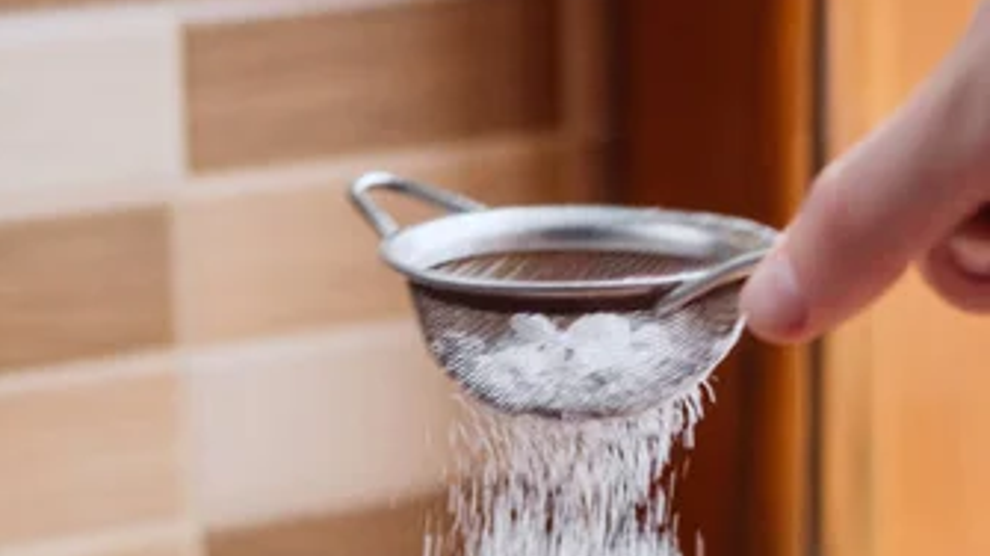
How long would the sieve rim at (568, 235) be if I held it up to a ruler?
76 millimeters.
